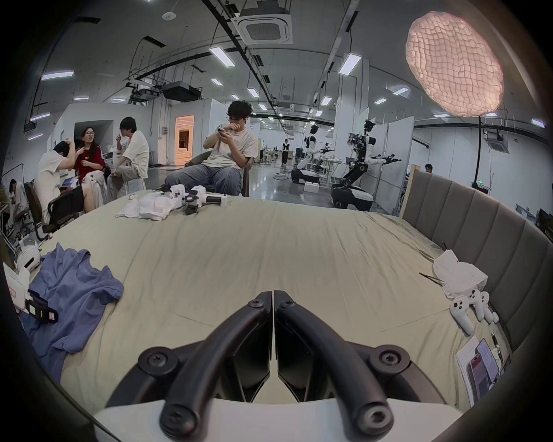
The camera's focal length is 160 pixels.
Distance from camera: which is greater, pixel (219, 100) or pixel (341, 146)?
Answer: Pixel (219, 100).
Distance from camera: which is greater, pixel (177, 136) or pixel (342, 147)?
Answer: Pixel (177, 136).
Distance from camera: which is greater, pixel (156, 163) or pixel (281, 177)?
Answer: Pixel (156, 163).
Camera-to-pixel (295, 93) range in centimeters? No need to be exact. Don't use digits.
Answer: Six hundred five centimetres.
How far is pixel (342, 147) to pixel (219, 100) in centimeters? No need to be exact. Don't use digits.
Answer: Five hundred ninety-four centimetres.
